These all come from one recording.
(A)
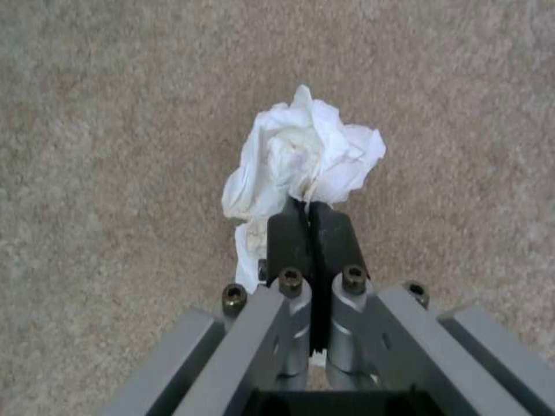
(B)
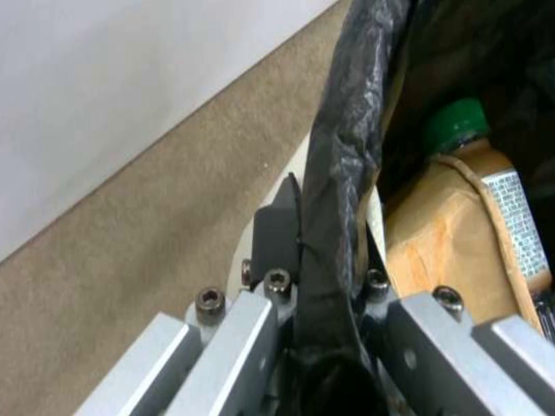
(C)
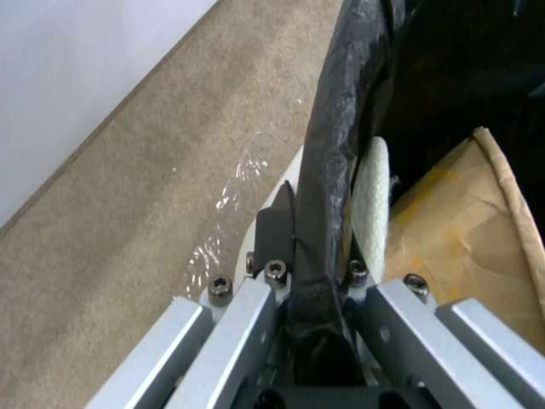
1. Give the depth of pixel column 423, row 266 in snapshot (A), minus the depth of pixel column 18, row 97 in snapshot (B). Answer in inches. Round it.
-5
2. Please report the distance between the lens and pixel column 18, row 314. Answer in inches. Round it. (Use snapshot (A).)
5
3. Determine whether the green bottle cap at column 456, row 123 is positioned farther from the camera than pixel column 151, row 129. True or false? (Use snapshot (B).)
False.
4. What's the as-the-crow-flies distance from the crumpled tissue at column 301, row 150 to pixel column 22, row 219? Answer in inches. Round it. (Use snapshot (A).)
5
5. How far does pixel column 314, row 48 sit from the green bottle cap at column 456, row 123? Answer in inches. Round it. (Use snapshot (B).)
21
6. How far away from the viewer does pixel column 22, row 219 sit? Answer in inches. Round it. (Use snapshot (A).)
5
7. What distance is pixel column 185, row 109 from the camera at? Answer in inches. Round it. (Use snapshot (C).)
20
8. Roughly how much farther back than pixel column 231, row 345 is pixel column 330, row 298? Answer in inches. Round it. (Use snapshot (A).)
1
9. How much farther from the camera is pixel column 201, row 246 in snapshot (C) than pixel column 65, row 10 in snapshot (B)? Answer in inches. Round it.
7
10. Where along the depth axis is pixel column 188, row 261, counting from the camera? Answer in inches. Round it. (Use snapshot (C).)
16
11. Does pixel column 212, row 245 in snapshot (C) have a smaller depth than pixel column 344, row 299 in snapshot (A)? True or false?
False.
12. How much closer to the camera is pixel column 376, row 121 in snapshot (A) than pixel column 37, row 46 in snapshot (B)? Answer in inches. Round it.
4
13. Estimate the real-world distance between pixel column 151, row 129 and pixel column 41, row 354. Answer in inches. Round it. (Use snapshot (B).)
10
